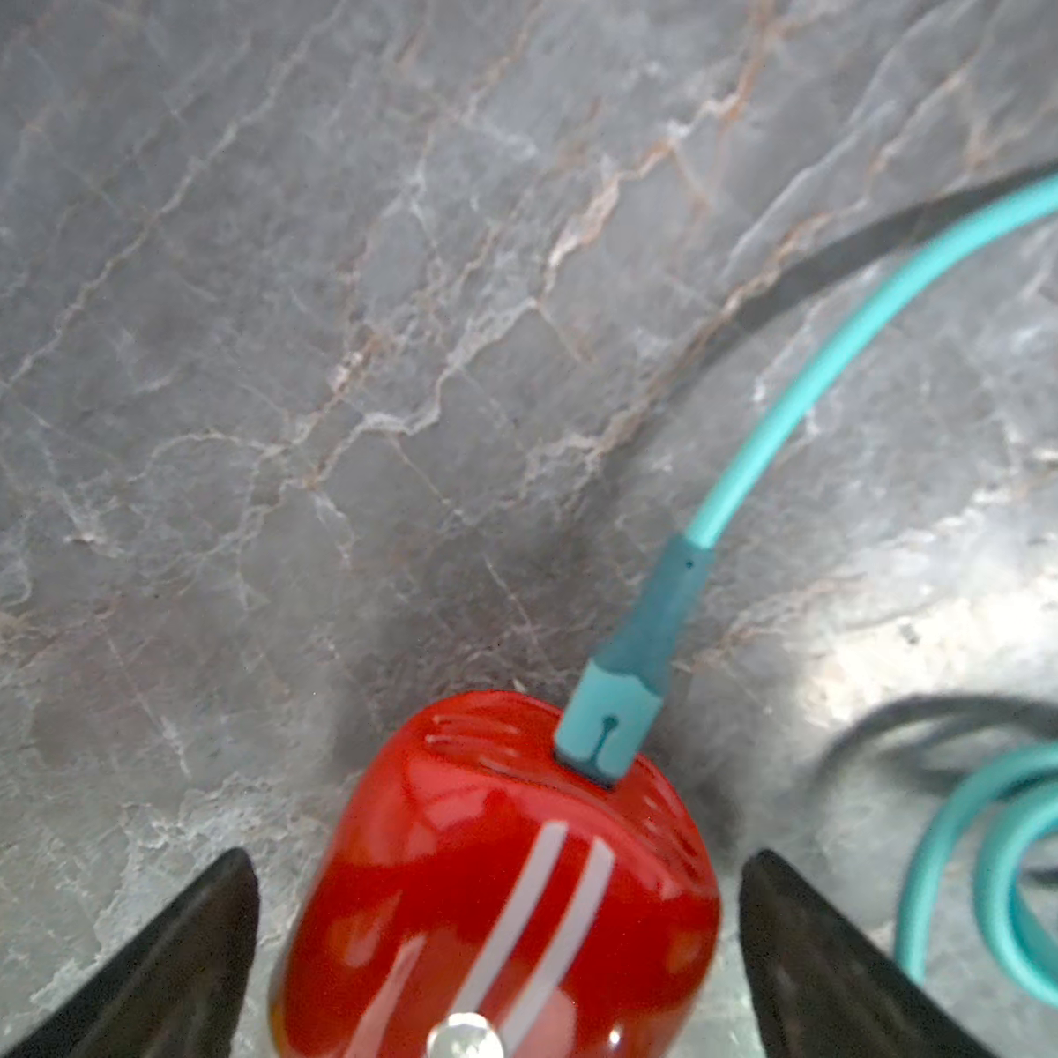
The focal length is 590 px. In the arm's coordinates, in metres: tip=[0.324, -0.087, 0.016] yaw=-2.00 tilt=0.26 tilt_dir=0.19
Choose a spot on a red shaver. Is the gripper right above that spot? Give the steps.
Red shaver: at (466, 824)
Where the gripper would land: (501, 870)
Error right in the image: about -0.001 m
Error up in the image: about 0.022 m
Image right, in the arm's axes = (cos(yaw), sin(yaw)) = (cos(-2.00), sin(-2.00)) = (-0.416, -0.909)
Image up, in the arm's axes = (-sin(yaw), cos(yaw)) = (0.909, -0.416)
Move = error right * image right + error up * image up = -0.001 * (-0.416, -0.909) + 0.022 * (0.909, -0.416) = (0.020, -0.008) m
Goal = tip + move = (0.324, -0.087) + (0.020, -0.008) = (0.344, -0.095) m
Distance to move = sqrt(0.020^2 + (-0.008)^2) = 0.022 m
Lined up (within 0.02 m)? 0.022 >= 0.02, so no
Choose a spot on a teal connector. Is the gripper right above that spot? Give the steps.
Teal connector: at (623, 705)
Where the gripper would land: (501, 870)
Error right in the image: about 0.018 m
Error up in the image: about 0.033 m
Image right, in the arm's axes = (cos(yaw), sin(yaw)) = (cos(-2.00), sin(-2.00)) = (-0.416, -0.909)
Image up, in the arm's axes = (-sin(yaw), cos(yaw)) = (0.909, -0.416)
Move = error right * image right + error up * image up = 0.018 * (-0.416, -0.909) + 0.033 * (0.909, -0.416) = (0.023, -0.030) m
Goal = tip + move = (0.324, -0.087) + (0.023, -0.030) = (0.347, -0.117) m
Distance to move = sqrt(0.023^2 + (-0.030)^2) = 0.038 m
Lined up (within 0.02 m)? 0.038 >= 0.02, so no
